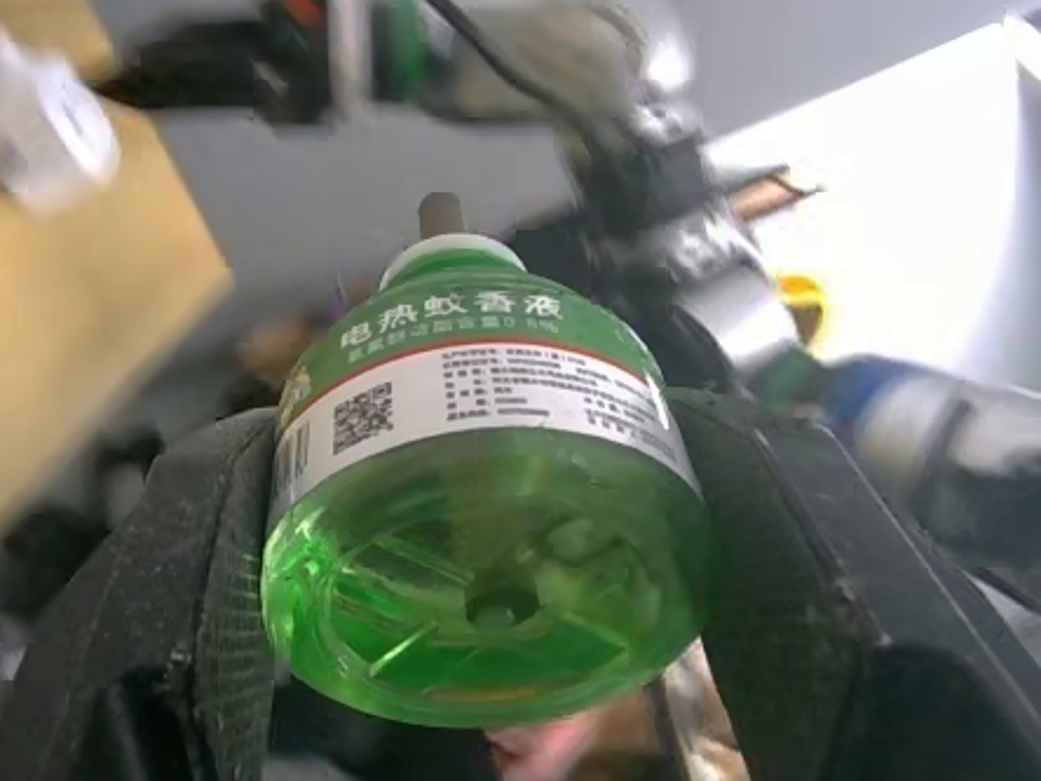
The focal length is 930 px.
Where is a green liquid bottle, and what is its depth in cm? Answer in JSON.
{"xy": [479, 524], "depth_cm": 8.1}
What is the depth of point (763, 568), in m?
0.075
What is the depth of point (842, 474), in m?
0.075
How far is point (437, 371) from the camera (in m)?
0.081
